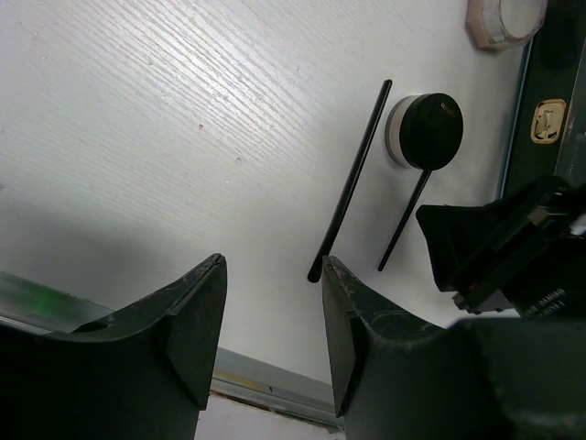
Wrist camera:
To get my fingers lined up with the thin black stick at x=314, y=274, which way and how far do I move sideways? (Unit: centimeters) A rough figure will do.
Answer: right by 3
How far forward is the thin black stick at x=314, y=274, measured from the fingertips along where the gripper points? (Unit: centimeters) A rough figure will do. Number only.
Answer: 8
